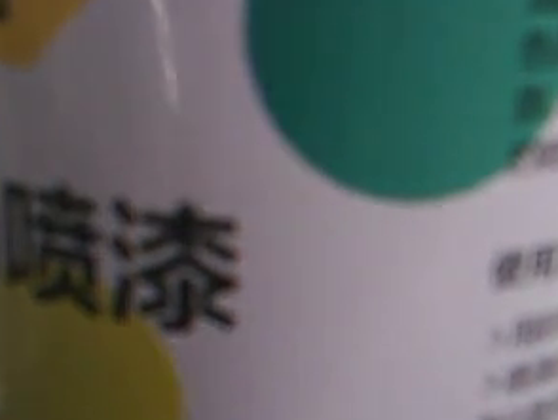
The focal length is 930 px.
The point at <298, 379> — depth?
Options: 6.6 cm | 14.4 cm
6.6 cm

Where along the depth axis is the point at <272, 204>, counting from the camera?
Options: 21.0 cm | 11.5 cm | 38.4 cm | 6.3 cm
6.3 cm

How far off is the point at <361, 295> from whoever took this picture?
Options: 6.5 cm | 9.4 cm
6.5 cm

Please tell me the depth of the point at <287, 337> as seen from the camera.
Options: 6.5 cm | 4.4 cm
6.5 cm

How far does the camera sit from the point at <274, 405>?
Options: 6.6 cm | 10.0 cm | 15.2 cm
6.6 cm

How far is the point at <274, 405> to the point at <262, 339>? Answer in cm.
0.5 cm

